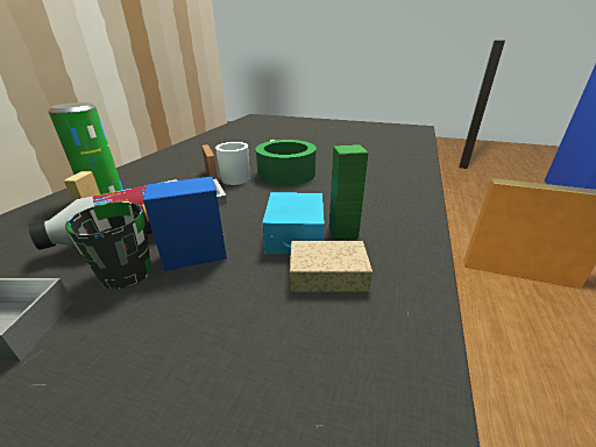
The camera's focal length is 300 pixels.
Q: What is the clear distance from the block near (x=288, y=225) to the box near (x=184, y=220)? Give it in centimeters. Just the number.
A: 4.2
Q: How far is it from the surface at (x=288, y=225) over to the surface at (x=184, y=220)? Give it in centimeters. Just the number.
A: 10.2
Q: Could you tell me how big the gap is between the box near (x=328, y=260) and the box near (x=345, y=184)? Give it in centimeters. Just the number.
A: 3.7
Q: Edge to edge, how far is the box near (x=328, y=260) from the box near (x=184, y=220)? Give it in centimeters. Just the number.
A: 7.1
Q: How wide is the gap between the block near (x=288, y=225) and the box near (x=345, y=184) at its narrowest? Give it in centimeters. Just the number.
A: 0.9
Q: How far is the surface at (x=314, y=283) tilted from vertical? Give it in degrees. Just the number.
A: 0
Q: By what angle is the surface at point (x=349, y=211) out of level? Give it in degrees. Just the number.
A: 90
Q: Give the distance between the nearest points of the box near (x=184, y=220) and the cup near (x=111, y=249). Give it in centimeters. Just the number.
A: 0.5
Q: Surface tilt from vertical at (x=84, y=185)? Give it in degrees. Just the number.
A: 0
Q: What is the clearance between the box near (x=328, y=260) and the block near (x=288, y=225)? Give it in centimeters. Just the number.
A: 0.9
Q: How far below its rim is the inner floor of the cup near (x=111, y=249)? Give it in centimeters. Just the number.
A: 6.0
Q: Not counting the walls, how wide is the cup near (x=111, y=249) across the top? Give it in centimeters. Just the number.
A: 5.9
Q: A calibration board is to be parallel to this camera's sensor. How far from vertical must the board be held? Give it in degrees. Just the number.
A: 31
